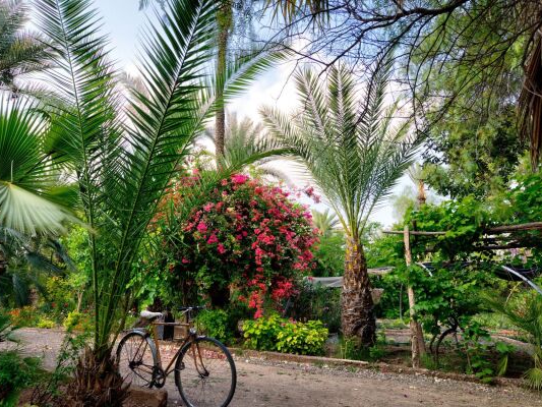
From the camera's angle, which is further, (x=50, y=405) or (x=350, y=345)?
(x=350, y=345)

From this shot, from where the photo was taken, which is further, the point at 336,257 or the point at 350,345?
the point at 336,257

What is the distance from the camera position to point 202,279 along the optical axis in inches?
310

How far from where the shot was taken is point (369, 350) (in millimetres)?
7143

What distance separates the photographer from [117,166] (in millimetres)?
3534

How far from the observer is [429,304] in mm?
5956

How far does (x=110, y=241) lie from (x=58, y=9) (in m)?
1.80

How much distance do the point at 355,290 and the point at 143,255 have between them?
14.9 ft

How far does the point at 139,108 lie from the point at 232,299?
5912 mm

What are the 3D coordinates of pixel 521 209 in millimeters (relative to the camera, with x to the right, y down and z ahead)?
(3358, 75, 5671)

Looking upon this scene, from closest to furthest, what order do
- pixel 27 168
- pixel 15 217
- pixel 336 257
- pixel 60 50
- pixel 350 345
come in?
1. pixel 15 217
2. pixel 27 168
3. pixel 60 50
4. pixel 350 345
5. pixel 336 257

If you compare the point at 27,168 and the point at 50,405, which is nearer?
the point at 27,168

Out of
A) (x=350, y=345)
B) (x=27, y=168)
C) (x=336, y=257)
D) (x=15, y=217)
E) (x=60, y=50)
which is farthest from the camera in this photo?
(x=336, y=257)

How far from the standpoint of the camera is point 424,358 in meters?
6.20

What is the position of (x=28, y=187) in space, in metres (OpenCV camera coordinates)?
(-1.35, -0.09, 2.40)

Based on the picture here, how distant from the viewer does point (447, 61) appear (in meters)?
3.37

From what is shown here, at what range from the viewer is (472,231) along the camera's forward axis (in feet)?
18.7

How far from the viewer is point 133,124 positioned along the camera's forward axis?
3396 millimetres

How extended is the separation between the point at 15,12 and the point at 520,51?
950cm

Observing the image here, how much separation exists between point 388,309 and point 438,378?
18.4 ft

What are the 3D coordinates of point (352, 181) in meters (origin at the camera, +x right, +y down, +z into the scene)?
(1.45, -0.39, 7.57)

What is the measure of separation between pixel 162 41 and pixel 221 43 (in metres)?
0.49

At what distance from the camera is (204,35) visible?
3.07 metres
